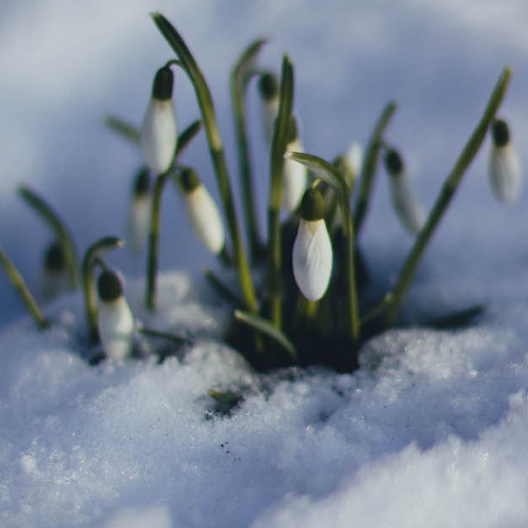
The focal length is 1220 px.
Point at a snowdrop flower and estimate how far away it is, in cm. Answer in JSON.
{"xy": [312, 249], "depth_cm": 24.3}
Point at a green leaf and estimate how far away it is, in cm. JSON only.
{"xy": [55, 228], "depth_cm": 30.4}
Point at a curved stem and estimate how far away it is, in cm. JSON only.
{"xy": [214, 153], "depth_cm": 26.2}
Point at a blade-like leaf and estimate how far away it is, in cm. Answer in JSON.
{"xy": [266, 330], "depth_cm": 26.4}
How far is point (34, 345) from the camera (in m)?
0.29
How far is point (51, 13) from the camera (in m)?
0.38
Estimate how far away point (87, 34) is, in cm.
37.7
